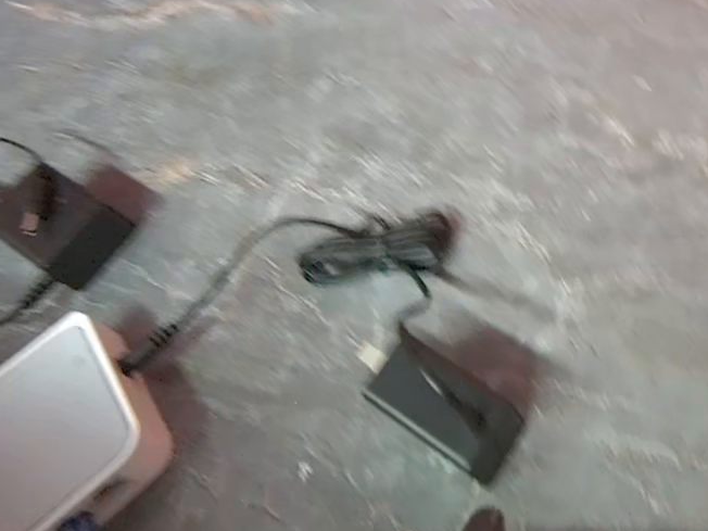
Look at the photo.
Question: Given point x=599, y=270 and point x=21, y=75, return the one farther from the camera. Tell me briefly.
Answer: point x=21, y=75

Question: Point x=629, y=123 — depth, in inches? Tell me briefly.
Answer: I'd estimate 12.6 inches.

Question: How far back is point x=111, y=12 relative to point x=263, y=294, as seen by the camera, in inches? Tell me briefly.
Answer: Something like 4.8 inches.

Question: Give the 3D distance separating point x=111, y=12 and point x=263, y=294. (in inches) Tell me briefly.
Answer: 8.6 inches

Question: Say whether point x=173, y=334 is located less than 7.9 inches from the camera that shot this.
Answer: no

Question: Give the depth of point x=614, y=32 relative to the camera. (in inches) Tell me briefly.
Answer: That's 13.5 inches.

